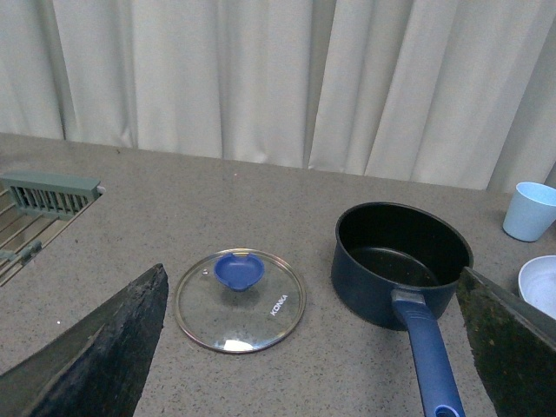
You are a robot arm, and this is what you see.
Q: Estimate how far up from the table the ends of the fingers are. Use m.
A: 0.272 m
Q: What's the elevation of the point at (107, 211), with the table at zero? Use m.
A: 0.000 m
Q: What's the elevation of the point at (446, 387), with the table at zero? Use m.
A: 0.092 m
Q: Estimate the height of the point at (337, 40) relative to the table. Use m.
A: 0.265 m
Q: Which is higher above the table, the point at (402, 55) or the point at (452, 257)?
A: the point at (402, 55)
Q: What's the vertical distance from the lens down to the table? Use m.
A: 0.344 m
